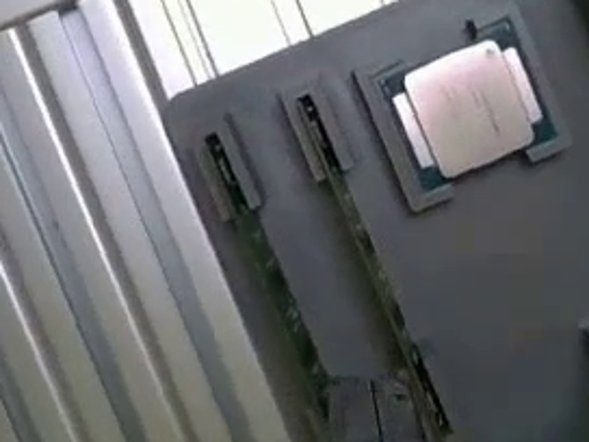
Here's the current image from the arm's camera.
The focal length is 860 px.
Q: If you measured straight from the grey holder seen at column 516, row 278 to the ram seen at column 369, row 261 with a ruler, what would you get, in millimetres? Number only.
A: 57
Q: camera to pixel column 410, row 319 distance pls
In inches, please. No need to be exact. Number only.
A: 13
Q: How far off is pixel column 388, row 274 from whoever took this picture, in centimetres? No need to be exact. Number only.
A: 33
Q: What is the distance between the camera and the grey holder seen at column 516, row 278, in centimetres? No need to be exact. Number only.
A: 33
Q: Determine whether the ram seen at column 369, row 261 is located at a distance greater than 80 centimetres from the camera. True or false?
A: False.
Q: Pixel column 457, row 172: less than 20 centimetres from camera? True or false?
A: False.
